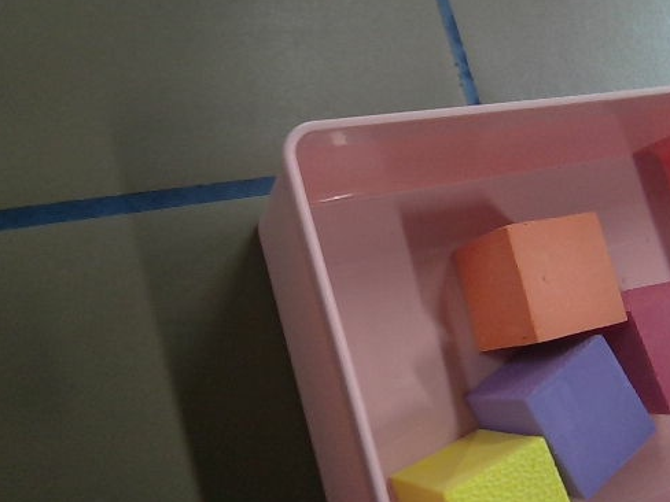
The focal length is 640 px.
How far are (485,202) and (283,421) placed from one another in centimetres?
18.2

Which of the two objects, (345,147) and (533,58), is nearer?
(345,147)

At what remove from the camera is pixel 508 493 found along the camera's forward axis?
0.958 ft

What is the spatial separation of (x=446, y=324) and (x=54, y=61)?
0.823 ft

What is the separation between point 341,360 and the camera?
9.38 inches

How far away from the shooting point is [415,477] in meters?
0.319

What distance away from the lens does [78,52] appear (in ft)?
1.098

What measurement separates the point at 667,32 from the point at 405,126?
335 millimetres

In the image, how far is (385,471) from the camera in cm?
33.7

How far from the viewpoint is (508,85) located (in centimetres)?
42.4

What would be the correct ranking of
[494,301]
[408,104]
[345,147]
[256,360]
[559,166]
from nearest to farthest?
[345,147] < [256,360] < [494,301] < [408,104] < [559,166]

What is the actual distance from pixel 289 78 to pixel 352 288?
0.127 m

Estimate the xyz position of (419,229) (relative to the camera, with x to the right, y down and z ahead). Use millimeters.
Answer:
(50, -13, 376)

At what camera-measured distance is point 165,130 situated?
0.340m

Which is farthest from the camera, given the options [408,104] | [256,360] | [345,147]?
[408,104]

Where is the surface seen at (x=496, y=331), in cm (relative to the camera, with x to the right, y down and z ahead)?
(9.0, 4.5, 35.3)

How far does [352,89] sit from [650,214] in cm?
22.9

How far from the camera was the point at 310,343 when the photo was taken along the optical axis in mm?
276

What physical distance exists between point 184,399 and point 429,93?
0.767 ft

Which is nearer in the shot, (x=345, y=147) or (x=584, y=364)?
(x=345, y=147)

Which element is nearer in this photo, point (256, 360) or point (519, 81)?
point (256, 360)

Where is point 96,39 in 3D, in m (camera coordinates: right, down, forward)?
(-0.123, -0.110, 0.339)

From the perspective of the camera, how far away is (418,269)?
37.1 cm
